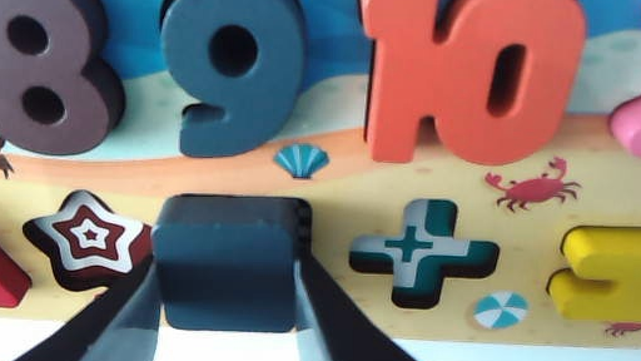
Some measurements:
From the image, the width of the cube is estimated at 1.2 inches.
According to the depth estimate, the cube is 4.8 inches from the camera.
